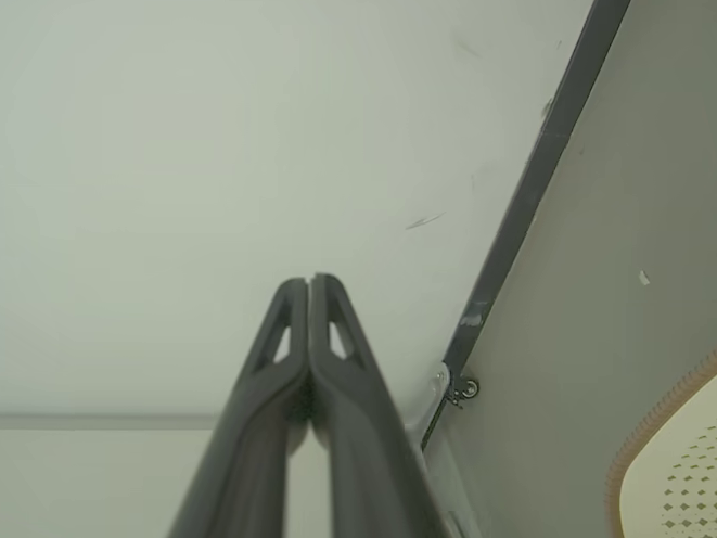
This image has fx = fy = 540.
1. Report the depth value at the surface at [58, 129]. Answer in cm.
About 62.2 cm
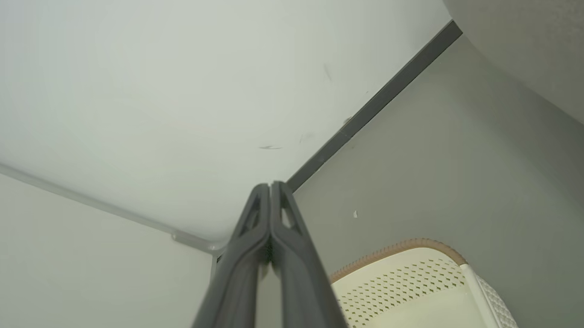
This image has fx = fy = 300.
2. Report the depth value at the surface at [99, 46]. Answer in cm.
About 60.7 cm
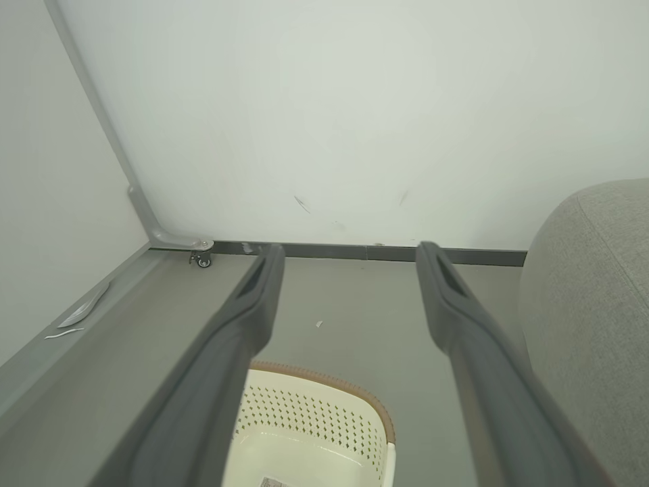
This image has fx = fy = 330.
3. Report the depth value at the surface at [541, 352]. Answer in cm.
About 40.8 cm
